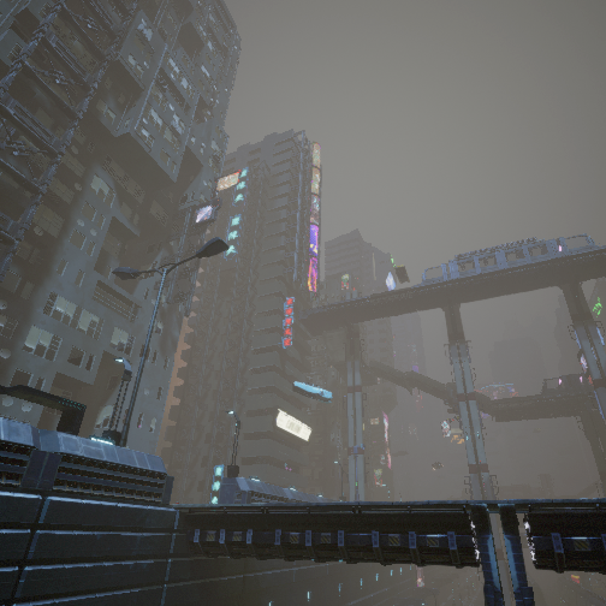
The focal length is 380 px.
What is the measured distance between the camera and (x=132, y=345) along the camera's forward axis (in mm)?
34539

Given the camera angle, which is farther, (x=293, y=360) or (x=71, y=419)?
(x=293, y=360)

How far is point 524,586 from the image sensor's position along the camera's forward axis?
35.8ft

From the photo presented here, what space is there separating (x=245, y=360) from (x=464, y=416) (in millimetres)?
30076

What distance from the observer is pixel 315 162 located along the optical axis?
81.3 metres

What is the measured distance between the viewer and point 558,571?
1126 cm

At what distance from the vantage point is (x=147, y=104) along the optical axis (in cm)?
3922

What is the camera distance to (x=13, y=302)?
26.4 metres

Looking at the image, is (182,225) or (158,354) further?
(182,225)

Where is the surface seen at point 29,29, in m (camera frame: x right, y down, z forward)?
(-20.94, -20.81, 32.35)

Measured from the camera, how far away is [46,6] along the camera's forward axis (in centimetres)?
3295

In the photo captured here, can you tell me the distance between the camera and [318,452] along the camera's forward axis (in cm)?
6624

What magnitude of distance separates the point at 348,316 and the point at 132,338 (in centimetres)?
3301

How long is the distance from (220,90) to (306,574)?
62.0 meters

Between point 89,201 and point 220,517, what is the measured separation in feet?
95.0

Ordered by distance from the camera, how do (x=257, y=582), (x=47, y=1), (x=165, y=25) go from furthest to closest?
1. (x=165, y=25)
2. (x=47, y=1)
3. (x=257, y=582)

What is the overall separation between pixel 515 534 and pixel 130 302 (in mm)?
33792

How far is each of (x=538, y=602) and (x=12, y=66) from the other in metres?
86.3

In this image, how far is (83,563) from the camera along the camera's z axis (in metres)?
12.5

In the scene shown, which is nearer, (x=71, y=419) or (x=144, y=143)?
(x=71, y=419)

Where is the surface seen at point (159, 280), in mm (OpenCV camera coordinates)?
(-14045, -2018, 38673)

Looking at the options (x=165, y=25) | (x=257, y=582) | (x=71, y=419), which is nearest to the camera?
(x=71, y=419)

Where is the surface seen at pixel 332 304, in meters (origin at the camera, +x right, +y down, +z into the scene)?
(4.51, 0.47, 58.28)
